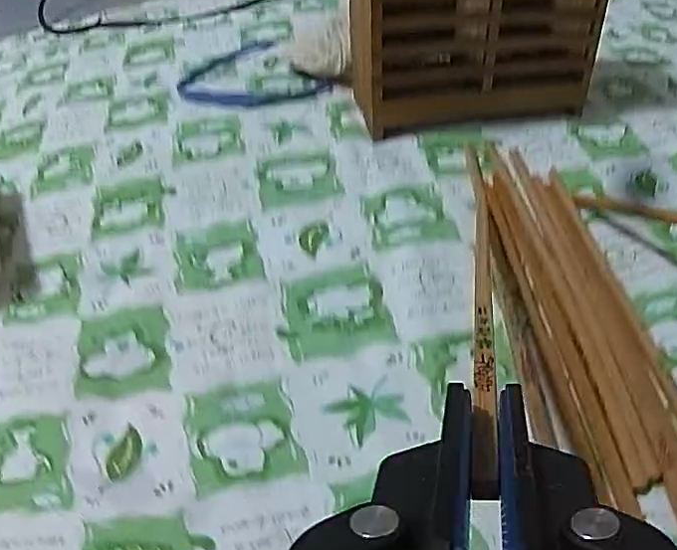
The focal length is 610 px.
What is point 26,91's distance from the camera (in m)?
0.42

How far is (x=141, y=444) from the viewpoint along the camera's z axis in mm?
223

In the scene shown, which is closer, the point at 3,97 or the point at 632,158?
the point at 632,158

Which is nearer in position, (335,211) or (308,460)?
(308,460)

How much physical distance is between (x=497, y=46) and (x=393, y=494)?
0.968ft

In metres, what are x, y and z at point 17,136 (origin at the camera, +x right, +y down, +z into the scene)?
(-0.230, -0.090, 0.379)

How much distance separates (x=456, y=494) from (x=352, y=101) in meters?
0.33

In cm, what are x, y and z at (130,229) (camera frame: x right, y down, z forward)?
(-10.9, -2.2, 30.6)

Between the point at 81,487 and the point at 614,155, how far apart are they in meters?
0.33

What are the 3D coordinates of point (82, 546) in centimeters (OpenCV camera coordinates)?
(-9.8, 9.6, 19.3)

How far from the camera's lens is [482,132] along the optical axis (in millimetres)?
350

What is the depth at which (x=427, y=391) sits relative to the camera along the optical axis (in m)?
0.23

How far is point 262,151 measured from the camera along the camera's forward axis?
1.127 feet

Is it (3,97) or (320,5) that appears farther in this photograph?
(320,5)

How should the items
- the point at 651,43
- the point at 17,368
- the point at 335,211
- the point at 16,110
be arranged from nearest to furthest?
the point at 17,368 → the point at 335,211 → the point at 16,110 → the point at 651,43

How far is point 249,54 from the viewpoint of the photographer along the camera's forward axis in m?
0.43

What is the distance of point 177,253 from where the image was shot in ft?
0.96

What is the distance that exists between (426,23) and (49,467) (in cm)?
27.7

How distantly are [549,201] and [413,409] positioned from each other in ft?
0.46

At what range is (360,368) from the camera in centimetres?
24.2

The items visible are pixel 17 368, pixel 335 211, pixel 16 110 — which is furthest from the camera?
pixel 16 110

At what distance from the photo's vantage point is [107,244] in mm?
300

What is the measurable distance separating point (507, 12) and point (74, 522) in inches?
12.69
